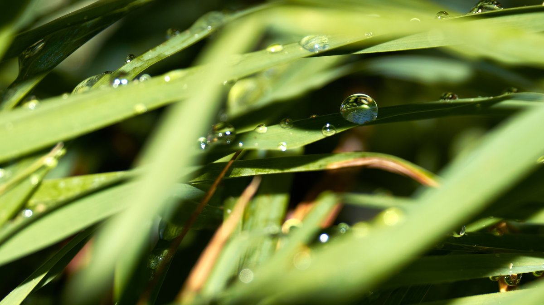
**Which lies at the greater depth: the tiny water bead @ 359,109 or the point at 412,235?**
tiny water bead @ 359,109

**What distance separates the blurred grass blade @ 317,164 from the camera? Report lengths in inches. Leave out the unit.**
2.4

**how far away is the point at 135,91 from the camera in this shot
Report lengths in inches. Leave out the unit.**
1.9

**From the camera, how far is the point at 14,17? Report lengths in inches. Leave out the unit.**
2.2

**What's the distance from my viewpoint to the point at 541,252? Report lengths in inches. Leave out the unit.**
2.3

